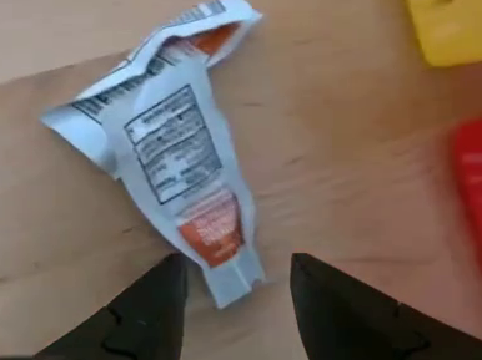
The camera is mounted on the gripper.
Relative to my gripper, is the white sachet @ (181, 156) on the left or the right? Answer: left
According to the camera on the gripper, do we move up or down to point at the white sachet @ (181, 156)? Answer: up
